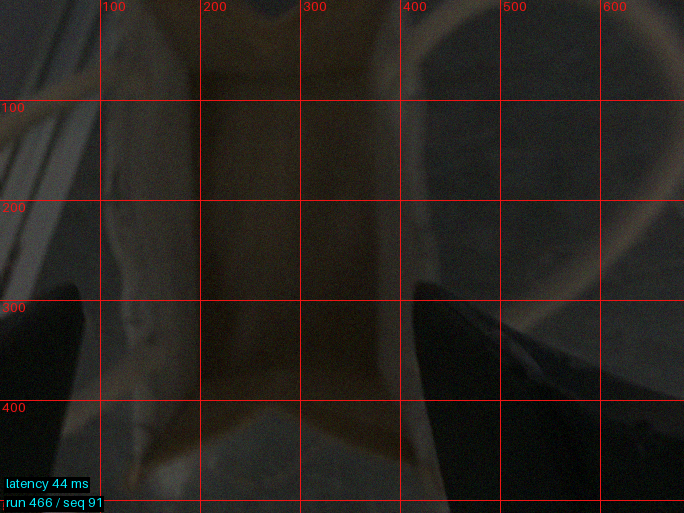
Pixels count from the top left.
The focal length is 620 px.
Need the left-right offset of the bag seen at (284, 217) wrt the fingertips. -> Something like 23 millimeters right.
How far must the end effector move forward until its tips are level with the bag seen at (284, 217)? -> About 169 millimeters, forward only.
